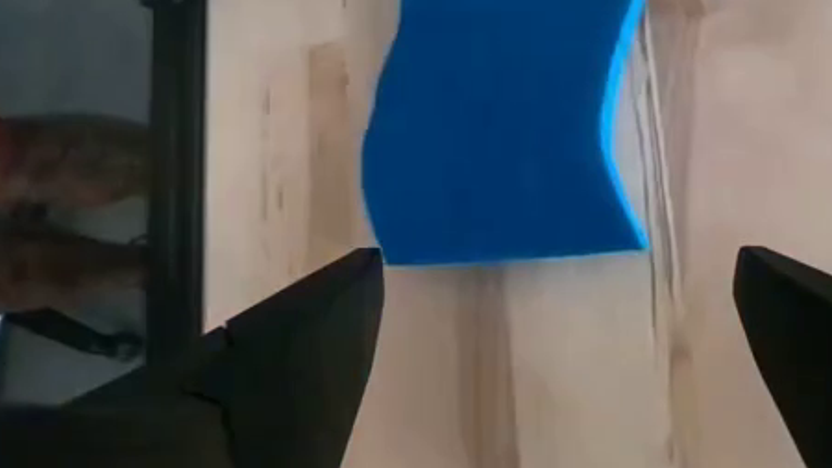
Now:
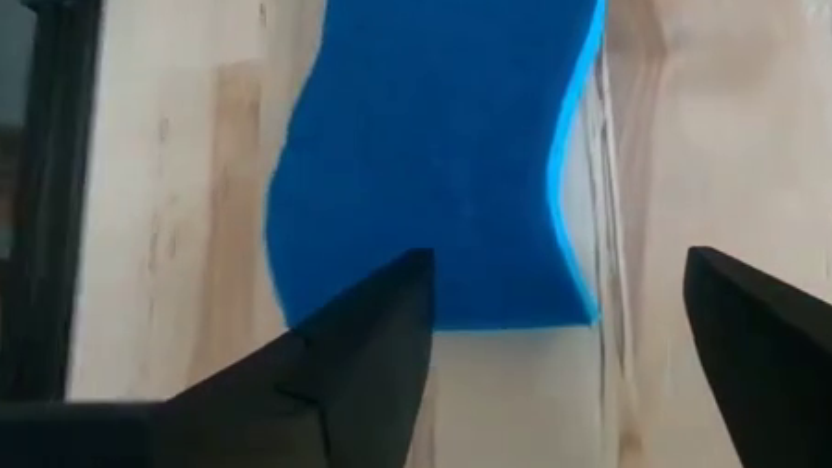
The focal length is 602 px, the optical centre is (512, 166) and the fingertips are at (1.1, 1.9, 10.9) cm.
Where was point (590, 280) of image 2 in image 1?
[640, 218]
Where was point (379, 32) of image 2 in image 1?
[450, 10]
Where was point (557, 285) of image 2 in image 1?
[611, 219]
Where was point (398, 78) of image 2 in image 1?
[468, 50]
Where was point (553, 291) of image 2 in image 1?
[608, 224]
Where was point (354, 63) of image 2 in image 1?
[429, 38]
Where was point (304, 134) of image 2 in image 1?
[390, 100]
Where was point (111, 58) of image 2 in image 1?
[217, 44]
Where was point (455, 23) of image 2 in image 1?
out of view
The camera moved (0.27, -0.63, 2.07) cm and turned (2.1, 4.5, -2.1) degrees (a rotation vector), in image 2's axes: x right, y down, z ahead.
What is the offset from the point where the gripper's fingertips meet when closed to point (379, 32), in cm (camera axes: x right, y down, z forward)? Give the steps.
Same point in image 1: (450, 10)
Lens distortion: small
Corrected for the turn = (450, 10) rotated by (-2.1, -4.5, 2.1) degrees = (408, 29)
Parallax in x = 408 - 379 = 29 px
Pixels from centre = 408 - 512 = -104 px
Depth = (focal length * move right - pixels from centre * move ahead) / parallax = (602 * 0.27 - (-104) * 2.07) / 29 = (162.54 - (-215.28)) / 29 = 377.82 / 29 = 13.0 cm
Right of the camera = (x - centre x) * depth / focal length = (379 - 512) * 13.0 / 602 = -2.9 cm
Down from the camera = (y - centre y) * depth / focal length = (32 - 166) * 13.0 / 602 = -2.9 cm
Offset = (right, down, depth) - fingertips = (-2.9, -2.9, 13.0) - (1.1, 1.9, 10.9) = (-4.0, -4.8, 2.1) cm
Between the fingers? no
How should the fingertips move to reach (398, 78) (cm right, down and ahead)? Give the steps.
Same point in image 1: (468, 50)
Lens distortion: small
Corrected for the turn = (468, 50) rotated by (-2.1, -4.5, 2.1) degrees = (424, 69)
Parallax in x = 424 - 398 = 26 px
Pixels from centre = 424 - 512 = -88 px
Depth = (focal length * move right - pixels from centre * move ahead) / parallax = (602 * 0.27 - (-88) * 2.07) / 26 = (162.54 - (-182.16)) / 26 = 344.7 / 26 = 13.3 cm
Right of the camera = (x - centre x) * depth / focal length = (398 - 512) * 13.3 / 602 = -2.5 cm
Down from the camera = (y - centre y) * depth / focal length = (78 - 166) * 13.3 / 602 = -1.9 cm
Offset = (right, down, depth) - fingertips = (-2.5, -1.9, 13.3) - (1.1, 1.9, 10.9) = (-3.6, -3.8, 2.4) cm
Between the fingers? no
